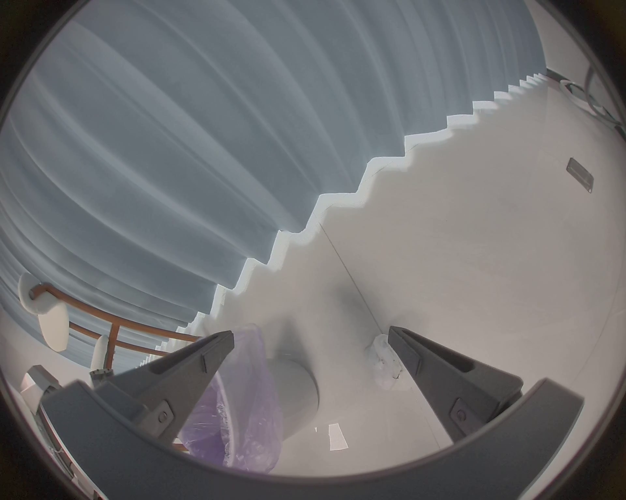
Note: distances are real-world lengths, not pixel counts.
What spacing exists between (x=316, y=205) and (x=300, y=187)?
10.6 cm

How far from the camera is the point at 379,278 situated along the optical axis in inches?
14.19

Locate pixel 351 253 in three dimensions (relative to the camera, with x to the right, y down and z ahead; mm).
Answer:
(103, 7, 428)

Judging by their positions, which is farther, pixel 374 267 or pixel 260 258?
pixel 260 258

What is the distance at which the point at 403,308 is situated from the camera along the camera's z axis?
1.001 ft

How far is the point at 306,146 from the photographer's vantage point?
39.6 cm

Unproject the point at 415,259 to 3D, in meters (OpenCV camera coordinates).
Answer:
(0.225, 0.019, 0.333)

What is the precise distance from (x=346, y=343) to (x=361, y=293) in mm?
118

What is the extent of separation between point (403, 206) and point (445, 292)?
232mm

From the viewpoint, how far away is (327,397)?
29.5 centimetres

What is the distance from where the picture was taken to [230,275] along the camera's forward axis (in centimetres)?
61.0

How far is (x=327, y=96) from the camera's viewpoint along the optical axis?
0.295m

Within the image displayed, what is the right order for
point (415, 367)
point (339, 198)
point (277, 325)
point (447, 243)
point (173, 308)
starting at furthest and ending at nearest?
point (173, 308) > point (339, 198) > point (277, 325) > point (447, 243) > point (415, 367)

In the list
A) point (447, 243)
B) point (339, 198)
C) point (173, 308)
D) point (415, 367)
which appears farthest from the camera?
point (173, 308)

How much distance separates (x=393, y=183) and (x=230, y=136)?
43.6 centimetres

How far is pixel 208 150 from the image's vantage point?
1.003 feet

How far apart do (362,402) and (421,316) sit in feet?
0.682

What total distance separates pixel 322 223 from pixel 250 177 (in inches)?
9.96

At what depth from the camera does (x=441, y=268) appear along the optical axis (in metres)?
0.292

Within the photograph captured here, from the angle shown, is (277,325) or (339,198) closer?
(277,325)

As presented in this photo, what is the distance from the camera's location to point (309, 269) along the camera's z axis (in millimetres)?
481

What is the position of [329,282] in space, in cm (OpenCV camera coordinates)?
(4.6, 8.3, 42.8)

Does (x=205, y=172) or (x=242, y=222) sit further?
(x=242, y=222)
